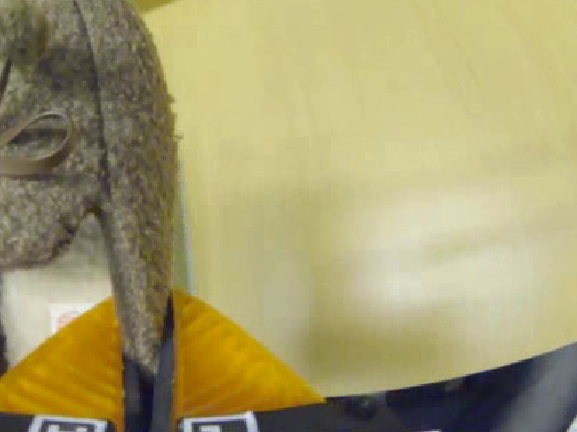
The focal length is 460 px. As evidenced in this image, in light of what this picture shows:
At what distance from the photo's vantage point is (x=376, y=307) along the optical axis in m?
0.385

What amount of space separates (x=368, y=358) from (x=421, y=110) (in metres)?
0.251

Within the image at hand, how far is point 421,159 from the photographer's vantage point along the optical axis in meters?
0.399

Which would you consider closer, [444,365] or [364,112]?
[444,365]

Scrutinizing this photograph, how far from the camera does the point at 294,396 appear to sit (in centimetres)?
9.7

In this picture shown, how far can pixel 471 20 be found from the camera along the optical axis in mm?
403

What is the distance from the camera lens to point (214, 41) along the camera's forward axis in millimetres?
512

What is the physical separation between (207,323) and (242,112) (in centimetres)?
38.2

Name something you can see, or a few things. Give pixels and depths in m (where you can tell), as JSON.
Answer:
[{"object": "light wooden tabletop", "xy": [466, 132], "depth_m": 0.389}, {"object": "shoe", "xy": [38, 160]}]

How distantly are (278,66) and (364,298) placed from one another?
28.6cm

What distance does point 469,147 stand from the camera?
0.385 m

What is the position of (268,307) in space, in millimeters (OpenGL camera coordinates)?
(-14, -96, -416)

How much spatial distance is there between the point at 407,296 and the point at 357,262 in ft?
0.188

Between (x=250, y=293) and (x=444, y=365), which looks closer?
(x=444, y=365)

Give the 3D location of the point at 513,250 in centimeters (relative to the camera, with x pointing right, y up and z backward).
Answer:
(19.1, -4.2, -35.3)

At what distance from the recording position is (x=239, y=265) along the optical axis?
1.432ft

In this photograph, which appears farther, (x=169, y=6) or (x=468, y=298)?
(x=169, y=6)

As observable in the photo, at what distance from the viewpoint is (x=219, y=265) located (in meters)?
0.443
